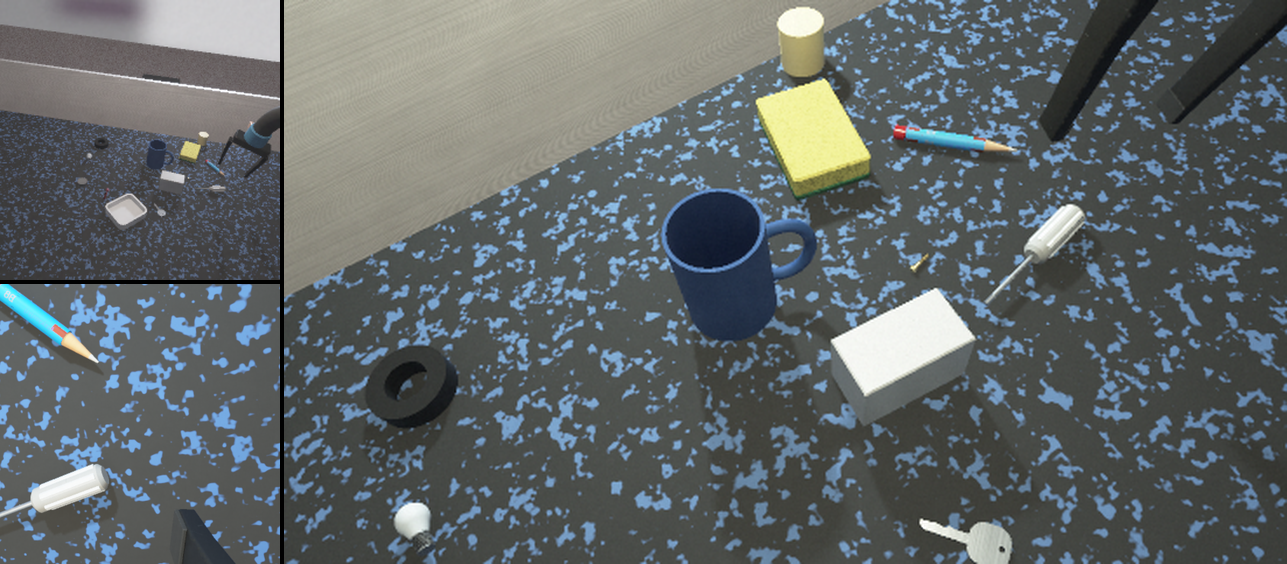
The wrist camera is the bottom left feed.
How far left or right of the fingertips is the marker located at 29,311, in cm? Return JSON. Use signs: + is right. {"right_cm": -3.6}
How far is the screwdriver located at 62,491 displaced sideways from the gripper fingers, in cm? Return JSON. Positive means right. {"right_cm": -1.4}
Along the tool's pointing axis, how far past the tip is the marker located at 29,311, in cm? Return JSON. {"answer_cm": 11.4}
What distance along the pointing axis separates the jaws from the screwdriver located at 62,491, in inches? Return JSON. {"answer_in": 3.4}
